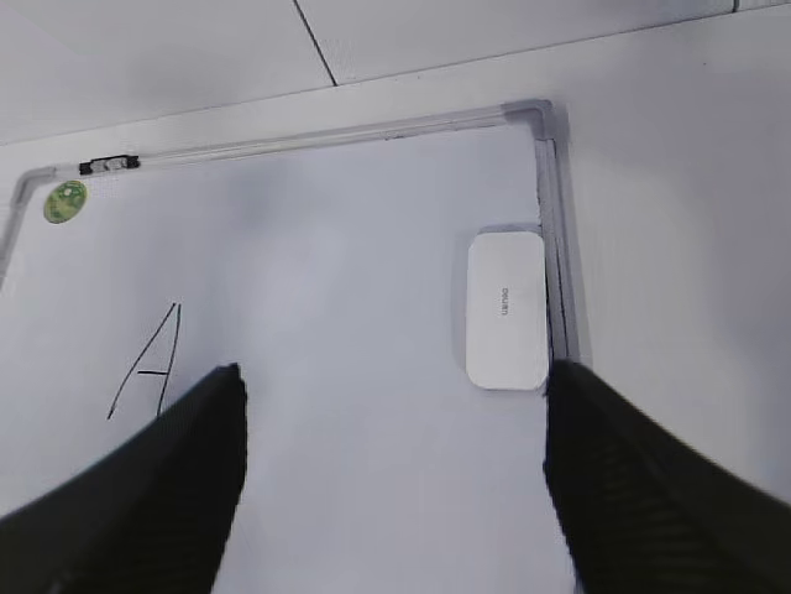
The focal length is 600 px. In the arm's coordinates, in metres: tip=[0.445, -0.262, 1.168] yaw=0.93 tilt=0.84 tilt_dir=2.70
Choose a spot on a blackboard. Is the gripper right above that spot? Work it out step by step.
Blackboard: at (371, 495)
Going straight down, the gripper lands at: (489, 489)
Error right in the image ≈ -0.091 m
Error up in the image ≈ -0.003 m
Image right, in the arm's axes = (cos(yaw), sin(yaw)) = (cos(0.93), sin(0.93)) = (0.598, 0.802)
Image up, in the arm's axes = (-sin(yaw), cos(yaw)) = (-0.802, 0.598)
Move = error right · image right + error up · image up = -0.091 · (0.598, 0.802) + (-0.003) · (-0.802, 0.598) = (-0.052, -0.075) m
Goal = tip + move = (0.445, -0.262) + (-0.052, -0.075) = (0.393, -0.337) m
Distance to move = √((-0.052)² + (-0.075)²) = 0.091 m
Lined up (within 0.02 m)? 0.091 ≥ 0.02, so no
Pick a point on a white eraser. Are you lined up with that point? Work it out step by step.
White eraser: at (507, 309)
Going straight down, the gripper lands at: (489, 489)
Error right in the image ≈ 0.024 m
Error up in the image ≈ 0.129 m
Image right, in the arm's axes = (cos(yaw), sin(yaw)) = (cos(0.93), sin(0.93)) = (0.598, 0.802)
Image up, in the arm's axes = (-sin(yaw), cos(yaw)) = (-0.802, 0.598)
Move = error right · image right + error up · image up = 0.024 · (0.598, 0.802) + 0.129 · (-0.802, 0.598) = (-0.089, 0.096) m
Goal = tip + move = (0.445, -0.262) + (-0.089, 0.096) = (0.356, -0.166) m
Distance to move = √((-0.089)² + 0.096²) = 0.131 m
Lined up (within 0.02 m)? 0.131 ≥ 0.02, so no
